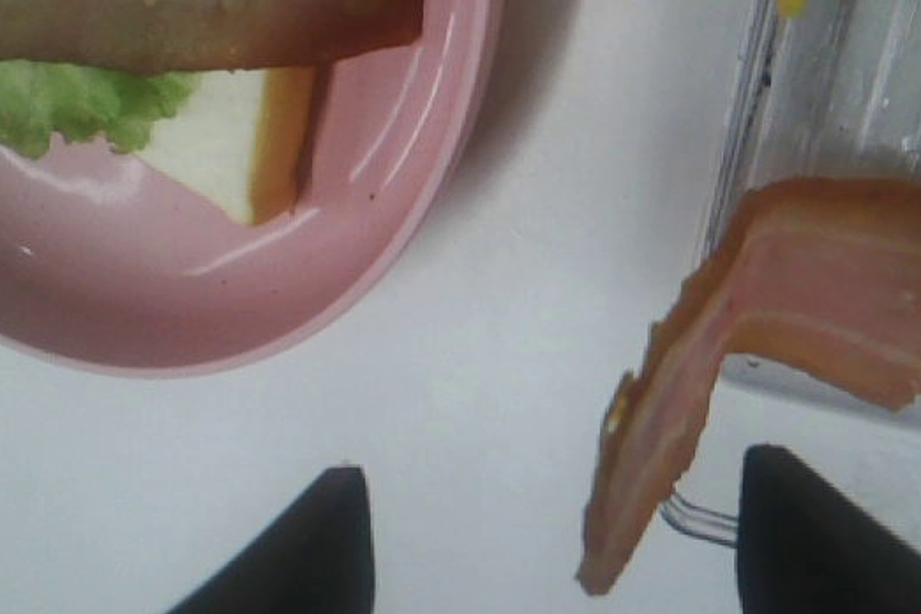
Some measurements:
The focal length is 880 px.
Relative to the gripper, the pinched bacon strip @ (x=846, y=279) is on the right.
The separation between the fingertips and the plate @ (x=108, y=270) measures 0.165m.
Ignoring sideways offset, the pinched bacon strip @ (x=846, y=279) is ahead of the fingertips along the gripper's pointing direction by 0.070m.
